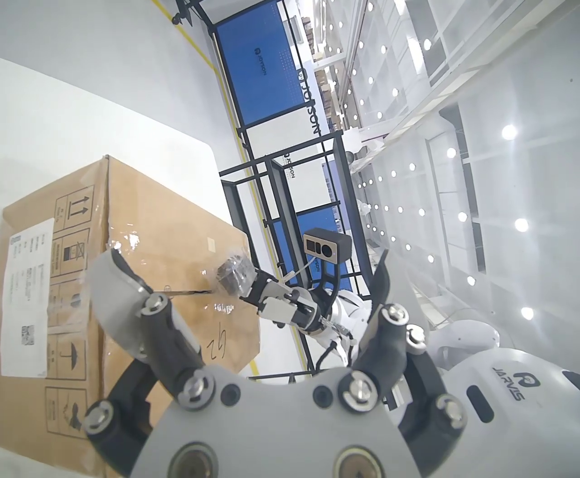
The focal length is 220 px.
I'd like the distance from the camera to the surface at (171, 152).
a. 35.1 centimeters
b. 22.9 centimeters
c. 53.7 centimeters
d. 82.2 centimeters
c

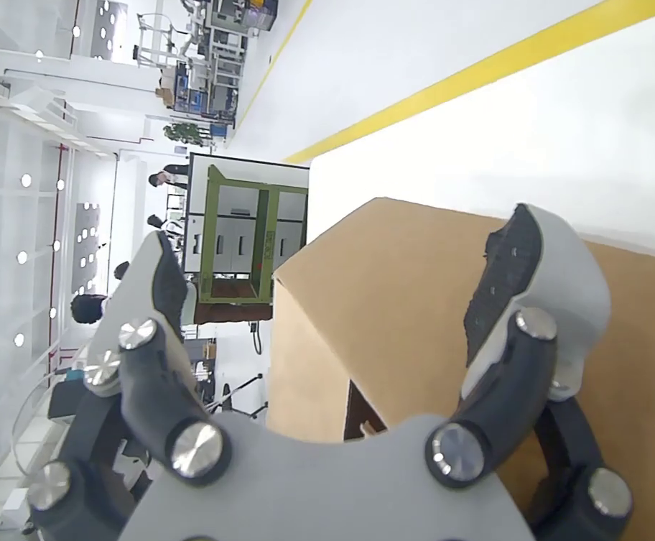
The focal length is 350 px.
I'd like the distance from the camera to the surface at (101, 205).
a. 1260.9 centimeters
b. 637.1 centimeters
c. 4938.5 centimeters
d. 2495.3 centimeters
b

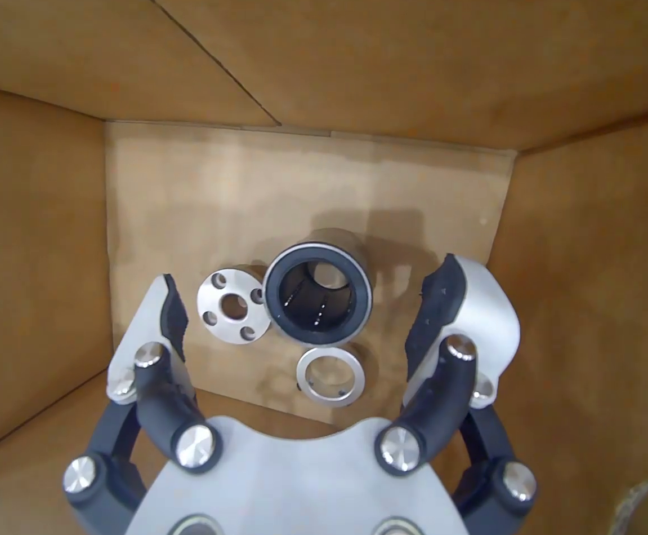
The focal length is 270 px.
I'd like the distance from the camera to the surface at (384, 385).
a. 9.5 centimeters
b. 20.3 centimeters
b

